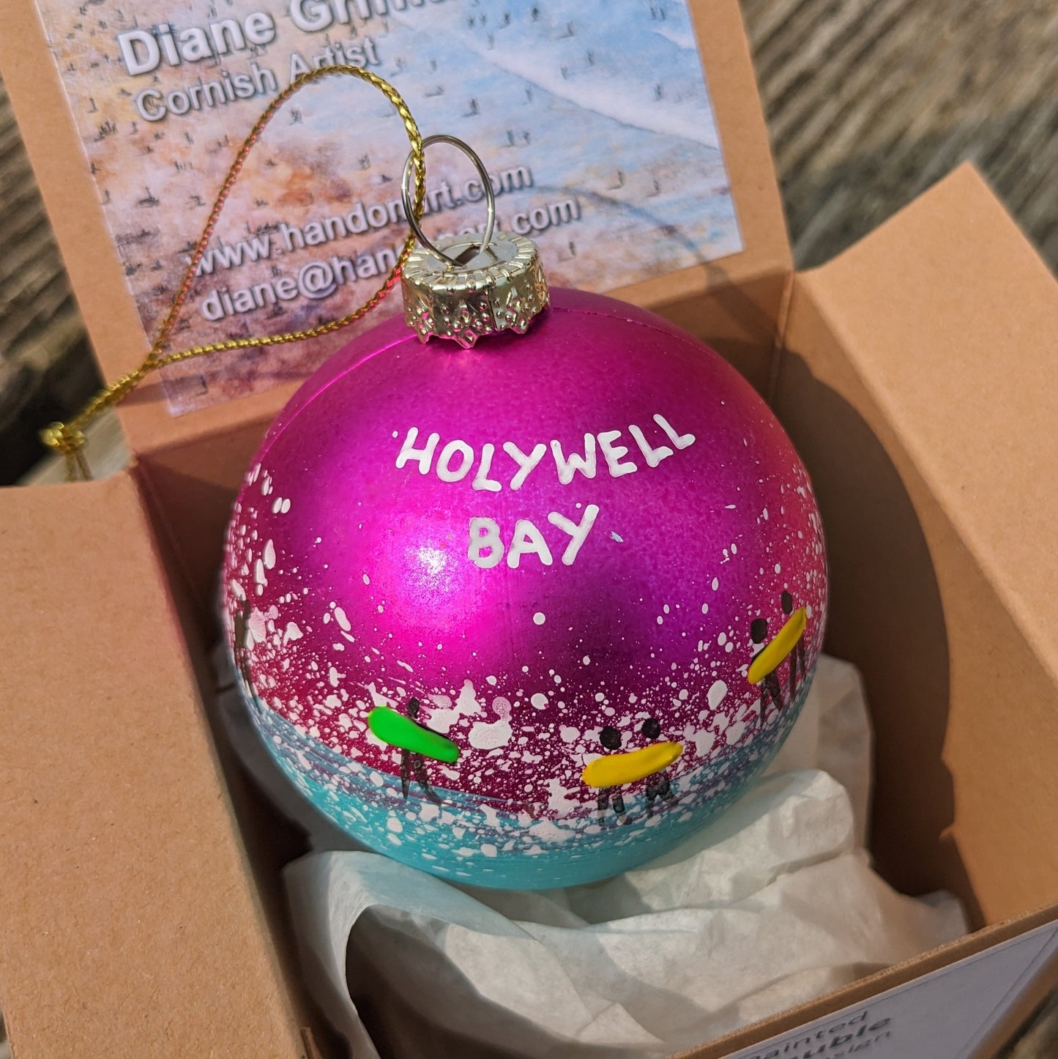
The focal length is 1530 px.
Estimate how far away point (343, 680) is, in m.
0.196
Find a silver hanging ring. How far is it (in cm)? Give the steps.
Position in the image: (483, 183)
Endpoints: (436, 135), (463, 266)
Apparent span = sqrt((463 - 436)**2 + (266 - 135)**2) = 134 px
Actual span ~ 1.7 cm
Distance from the camera = focal length * actual span / apparent span = 1530 * 1.7 / 134 = 19.4 cm
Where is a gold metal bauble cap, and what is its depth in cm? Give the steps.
Position in the image: (474, 288)
Endpoints: (405, 299), (543, 275)
Apparent span = sqrt((543 - 405)**2 + (299 - 275)**2) = 140 px
Actual span ~ 1.8 cm
Distance from the camera = focal length * actual span / apparent span = 1530 * 1.8 / 140 = 19.7 cm
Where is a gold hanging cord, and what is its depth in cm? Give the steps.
Position in the image: (154, 358)
Endpoints: (66, 460), (405, 104)
Apparent span = sqrt((405 - 66)**2 + (460 - 104)**2) = 492 px
Actual span ~ 7.9 cm
Distance from the camera = focal length * actual span / apparent span = 1530 * 7.9 / 492 = 24.6 cm
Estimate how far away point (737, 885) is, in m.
0.232
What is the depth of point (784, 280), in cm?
26.8
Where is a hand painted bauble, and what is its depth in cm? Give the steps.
Position in the image: (524, 591)
Endpoints: (241, 667), (816, 519)
Apparent span = sqrt((816 - 241)**2 + (667 - 519)**2) = 594 px
Actual span ~ 7.6 cm
Distance from the camera = focal length * actual span / apparent span = 1530 * 7.6 / 594 = 19.6 cm
